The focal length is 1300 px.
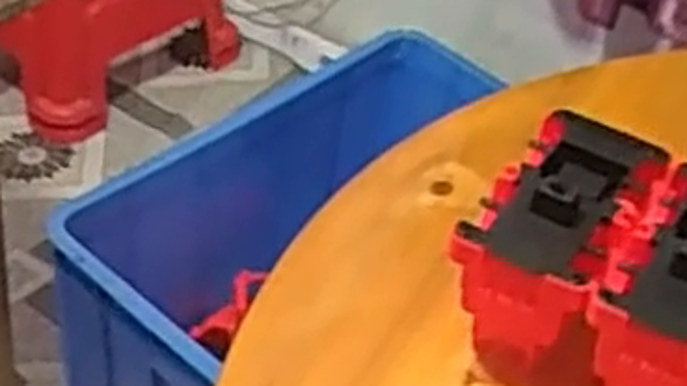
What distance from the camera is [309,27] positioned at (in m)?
2.390

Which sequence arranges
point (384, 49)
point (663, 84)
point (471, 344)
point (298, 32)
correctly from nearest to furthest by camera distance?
point (471, 344), point (663, 84), point (384, 49), point (298, 32)

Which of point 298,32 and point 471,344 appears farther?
point 298,32

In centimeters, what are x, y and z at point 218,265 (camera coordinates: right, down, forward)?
(-15.6, 9.1, 162.6)

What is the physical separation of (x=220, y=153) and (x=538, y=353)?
36.39 inches

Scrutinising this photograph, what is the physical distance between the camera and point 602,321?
700mm

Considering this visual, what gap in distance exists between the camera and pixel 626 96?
1.026m

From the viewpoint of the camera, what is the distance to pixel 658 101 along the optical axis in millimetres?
1036

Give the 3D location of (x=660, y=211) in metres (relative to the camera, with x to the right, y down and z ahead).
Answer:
(0.184, 0.011, 0.772)

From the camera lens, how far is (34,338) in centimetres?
180.0

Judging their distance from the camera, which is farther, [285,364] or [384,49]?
[384,49]

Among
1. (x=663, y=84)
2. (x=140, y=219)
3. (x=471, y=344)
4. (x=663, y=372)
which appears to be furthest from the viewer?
(x=140, y=219)

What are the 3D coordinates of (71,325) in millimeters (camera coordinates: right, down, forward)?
(-304, 148, 1440)

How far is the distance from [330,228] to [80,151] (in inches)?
50.31

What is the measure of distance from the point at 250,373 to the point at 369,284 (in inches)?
4.11

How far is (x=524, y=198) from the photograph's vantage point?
29.81 inches

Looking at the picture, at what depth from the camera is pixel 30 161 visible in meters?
2.005

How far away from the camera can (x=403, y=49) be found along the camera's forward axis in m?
1.783

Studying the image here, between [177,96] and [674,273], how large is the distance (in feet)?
5.348

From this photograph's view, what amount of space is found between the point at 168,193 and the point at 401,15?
35.08 inches

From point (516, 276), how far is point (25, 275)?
117.8 centimetres

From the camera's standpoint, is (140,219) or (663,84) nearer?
(663,84)

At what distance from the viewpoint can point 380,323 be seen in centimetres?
77.7
